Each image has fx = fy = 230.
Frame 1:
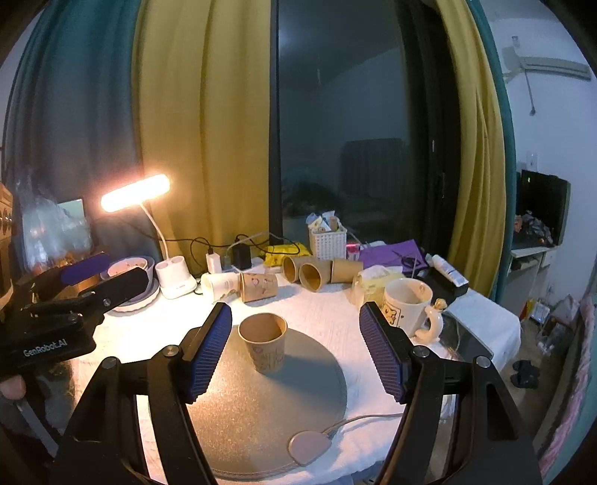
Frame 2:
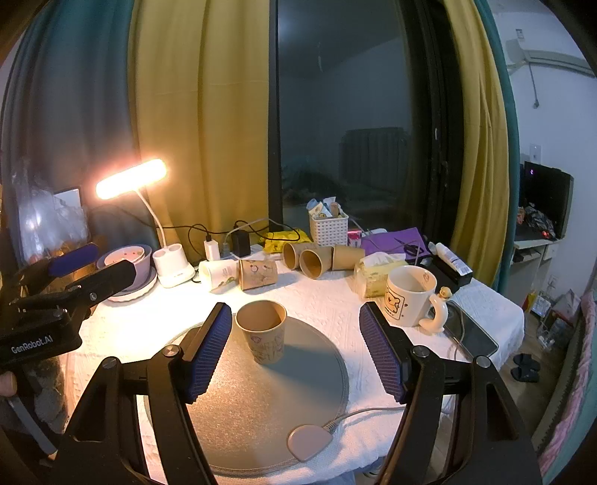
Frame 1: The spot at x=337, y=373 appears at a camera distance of 323 mm.
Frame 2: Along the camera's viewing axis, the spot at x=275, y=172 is 670 mm out.
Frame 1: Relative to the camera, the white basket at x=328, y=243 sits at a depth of 645 mm.
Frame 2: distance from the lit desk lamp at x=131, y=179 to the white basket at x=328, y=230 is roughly 503 mm
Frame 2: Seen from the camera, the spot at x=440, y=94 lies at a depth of 767 mm.
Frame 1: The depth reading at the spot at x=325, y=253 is 653 mm.
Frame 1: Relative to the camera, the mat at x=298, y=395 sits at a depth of 286 mm.
